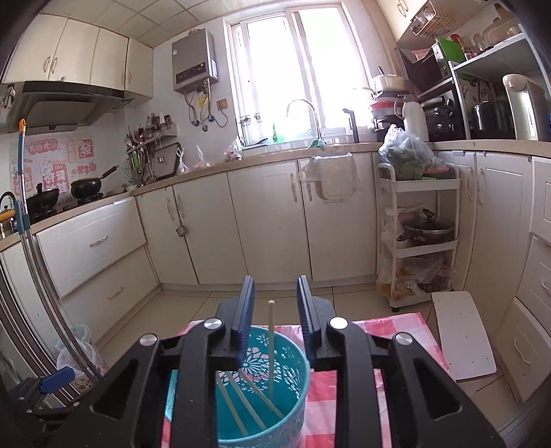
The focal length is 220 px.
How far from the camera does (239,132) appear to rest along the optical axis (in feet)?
5.072

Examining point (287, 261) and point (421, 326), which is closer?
point (421, 326)

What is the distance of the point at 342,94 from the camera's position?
139.2 centimetres

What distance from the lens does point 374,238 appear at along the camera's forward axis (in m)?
1.039

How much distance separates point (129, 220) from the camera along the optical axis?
1.152 meters

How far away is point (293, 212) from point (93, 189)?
1.350 meters

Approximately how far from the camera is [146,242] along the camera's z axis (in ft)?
4.293

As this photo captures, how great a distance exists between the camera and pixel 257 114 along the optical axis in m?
1.532

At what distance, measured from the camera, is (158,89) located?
1.503 meters

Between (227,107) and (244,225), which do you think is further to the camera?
(227,107)

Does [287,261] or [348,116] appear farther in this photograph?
[348,116]

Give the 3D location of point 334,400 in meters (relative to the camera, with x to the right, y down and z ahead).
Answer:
(0.082, 0.247, 0.216)

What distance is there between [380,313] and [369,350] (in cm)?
104.1

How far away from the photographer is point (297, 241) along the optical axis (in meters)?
1.125

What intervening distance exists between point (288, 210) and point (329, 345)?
40.32 inches

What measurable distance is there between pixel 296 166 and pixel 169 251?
38.32 inches

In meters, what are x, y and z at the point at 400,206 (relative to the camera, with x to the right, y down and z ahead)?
(0.613, -0.091, 0.924)
